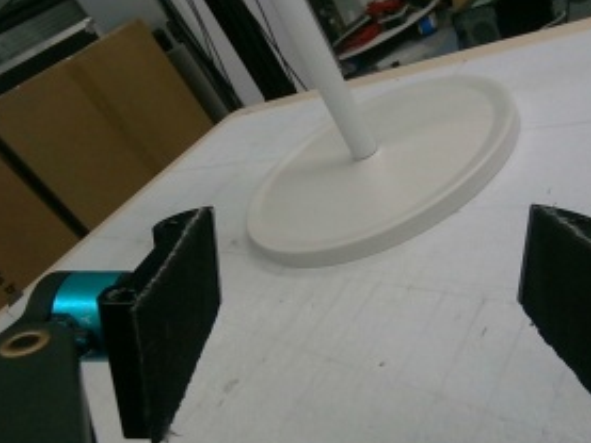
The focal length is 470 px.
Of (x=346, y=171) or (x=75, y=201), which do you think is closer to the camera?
(x=346, y=171)

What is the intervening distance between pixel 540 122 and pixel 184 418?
0.261 meters

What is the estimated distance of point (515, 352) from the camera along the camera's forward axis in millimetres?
167

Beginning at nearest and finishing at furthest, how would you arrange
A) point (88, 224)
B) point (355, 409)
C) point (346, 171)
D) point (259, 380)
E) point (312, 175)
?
1. point (355, 409)
2. point (259, 380)
3. point (346, 171)
4. point (312, 175)
5. point (88, 224)

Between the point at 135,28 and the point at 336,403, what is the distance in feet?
6.891

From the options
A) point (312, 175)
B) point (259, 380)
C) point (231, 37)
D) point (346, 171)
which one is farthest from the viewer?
point (231, 37)

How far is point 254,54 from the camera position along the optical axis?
5.058ft

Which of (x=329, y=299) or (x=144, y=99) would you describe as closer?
(x=329, y=299)

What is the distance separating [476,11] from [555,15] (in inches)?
10.54

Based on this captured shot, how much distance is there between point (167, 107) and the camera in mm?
2072

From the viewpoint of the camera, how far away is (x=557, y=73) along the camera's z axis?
307 millimetres

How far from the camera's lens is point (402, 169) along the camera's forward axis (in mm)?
292

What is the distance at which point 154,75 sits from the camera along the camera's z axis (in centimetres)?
203.0

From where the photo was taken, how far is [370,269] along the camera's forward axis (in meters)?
0.250

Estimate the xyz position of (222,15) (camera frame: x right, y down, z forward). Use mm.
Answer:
(-228, -653, 1478)

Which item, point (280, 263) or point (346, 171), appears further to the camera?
point (346, 171)

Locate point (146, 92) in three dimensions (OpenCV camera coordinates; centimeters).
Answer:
(-63.5, -55.2, 201.2)

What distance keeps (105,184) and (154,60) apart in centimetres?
57.4

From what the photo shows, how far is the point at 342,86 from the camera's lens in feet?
1.017

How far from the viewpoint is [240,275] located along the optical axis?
32.0 centimetres

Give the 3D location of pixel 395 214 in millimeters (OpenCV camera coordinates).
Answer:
(56, -4, 257)

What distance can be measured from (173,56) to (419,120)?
2.015 meters

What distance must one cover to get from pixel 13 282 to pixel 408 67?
1778 millimetres
